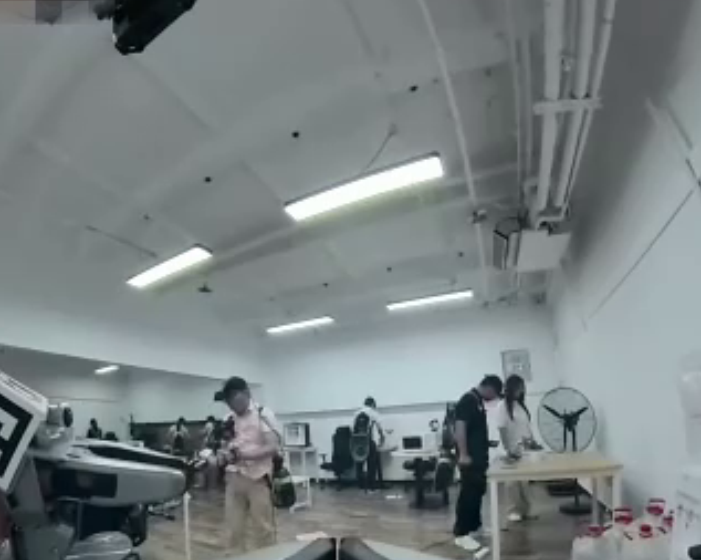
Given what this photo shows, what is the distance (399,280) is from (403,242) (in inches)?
33.48

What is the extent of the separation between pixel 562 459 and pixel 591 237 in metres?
1.972

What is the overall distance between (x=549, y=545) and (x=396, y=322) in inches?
145.19

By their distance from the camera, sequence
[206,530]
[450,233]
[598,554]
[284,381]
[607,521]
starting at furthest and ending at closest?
[284,381], [450,233], [206,530], [607,521], [598,554]

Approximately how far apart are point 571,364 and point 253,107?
14.010ft

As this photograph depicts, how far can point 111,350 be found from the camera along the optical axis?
3.442 m

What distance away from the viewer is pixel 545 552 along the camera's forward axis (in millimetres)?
1765

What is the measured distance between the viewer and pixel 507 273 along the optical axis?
425.4 cm

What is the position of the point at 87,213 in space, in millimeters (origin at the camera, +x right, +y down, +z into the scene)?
(-2596, -803, 2935)

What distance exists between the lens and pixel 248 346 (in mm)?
5311

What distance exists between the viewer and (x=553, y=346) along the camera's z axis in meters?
4.451

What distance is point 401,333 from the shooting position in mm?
5081

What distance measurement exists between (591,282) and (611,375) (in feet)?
2.961

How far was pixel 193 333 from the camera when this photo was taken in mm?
4570

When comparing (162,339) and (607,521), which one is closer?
(607,521)

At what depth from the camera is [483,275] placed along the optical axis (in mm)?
3963

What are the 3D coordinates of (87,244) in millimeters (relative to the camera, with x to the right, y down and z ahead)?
(-2938, -555, 3302)

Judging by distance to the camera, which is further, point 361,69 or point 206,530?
point 206,530

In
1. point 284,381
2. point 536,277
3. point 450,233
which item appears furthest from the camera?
point 284,381

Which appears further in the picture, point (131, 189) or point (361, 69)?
point (131, 189)

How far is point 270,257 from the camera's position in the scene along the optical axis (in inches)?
158.50

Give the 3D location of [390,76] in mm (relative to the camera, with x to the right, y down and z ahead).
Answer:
(265, -1409, 2249)

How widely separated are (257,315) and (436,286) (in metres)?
2.793
